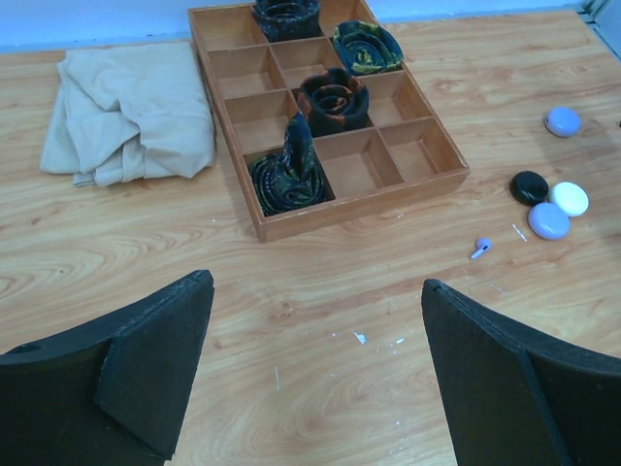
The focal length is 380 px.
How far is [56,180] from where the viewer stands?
42.7cm

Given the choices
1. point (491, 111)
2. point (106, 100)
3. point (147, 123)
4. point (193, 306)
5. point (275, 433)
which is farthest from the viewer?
point (491, 111)

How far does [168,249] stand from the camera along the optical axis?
1.340 feet

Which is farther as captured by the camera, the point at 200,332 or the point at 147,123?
the point at 147,123

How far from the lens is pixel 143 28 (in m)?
0.552

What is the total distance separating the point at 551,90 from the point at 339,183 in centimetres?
41.9

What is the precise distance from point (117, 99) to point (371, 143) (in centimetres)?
30.3

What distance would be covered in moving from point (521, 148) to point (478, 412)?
1.784 ft

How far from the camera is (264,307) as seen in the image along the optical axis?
1.295ft

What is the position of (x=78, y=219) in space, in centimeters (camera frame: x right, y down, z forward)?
(-26.0, -1.8, 41.0)

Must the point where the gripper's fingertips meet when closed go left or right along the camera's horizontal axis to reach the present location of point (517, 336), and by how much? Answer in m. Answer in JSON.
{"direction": "right", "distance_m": 0.047}

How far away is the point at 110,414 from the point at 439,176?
420mm

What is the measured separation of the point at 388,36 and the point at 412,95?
0.305ft

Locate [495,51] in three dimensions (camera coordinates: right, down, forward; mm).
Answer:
(304, -313, 637)

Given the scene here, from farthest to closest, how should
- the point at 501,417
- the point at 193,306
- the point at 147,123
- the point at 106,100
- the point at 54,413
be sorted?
1. the point at 106,100
2. the point at 147,123
3. the point at 193,306
4. the point at 501,417
5. the point at 54,413

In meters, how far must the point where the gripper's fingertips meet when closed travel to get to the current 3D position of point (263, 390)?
0.251

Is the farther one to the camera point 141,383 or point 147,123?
point 147,123

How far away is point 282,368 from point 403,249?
192 mm

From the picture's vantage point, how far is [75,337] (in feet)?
0.268

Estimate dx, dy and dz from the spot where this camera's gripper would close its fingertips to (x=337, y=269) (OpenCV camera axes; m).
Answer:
(0.024, 0.018, 0.274)

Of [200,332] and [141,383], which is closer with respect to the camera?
[141,383]

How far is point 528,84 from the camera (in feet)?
1.996

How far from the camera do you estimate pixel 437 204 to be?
0.481 metres

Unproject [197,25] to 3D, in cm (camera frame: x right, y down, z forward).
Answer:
(-16.0, -28.2, 50.3)

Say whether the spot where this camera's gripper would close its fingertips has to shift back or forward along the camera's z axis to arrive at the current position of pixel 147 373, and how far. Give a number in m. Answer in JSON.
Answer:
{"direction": "back", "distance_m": 0.054}

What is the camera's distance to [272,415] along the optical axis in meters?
0.351

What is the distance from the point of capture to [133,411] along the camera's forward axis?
0.290 feet
